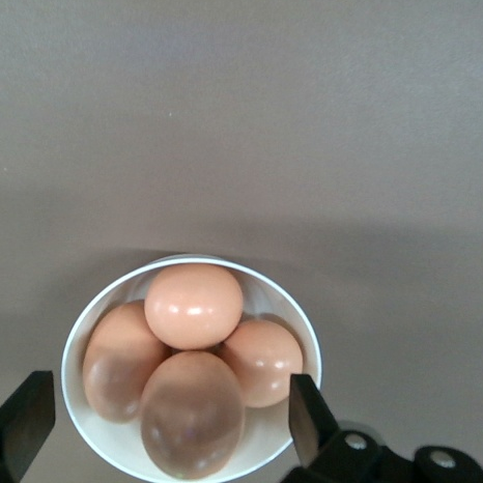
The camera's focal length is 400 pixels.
- Does the bowl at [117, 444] lie left or right of the jaws?
- left
- How much should the hand move up or down, in its own frame, to line up with the egg at [193, 409]?
- down by 0.7 cm
- By how much, and which way, is the egg at [193, 409] off to the side of the gripper?
- right by 0.8 cm
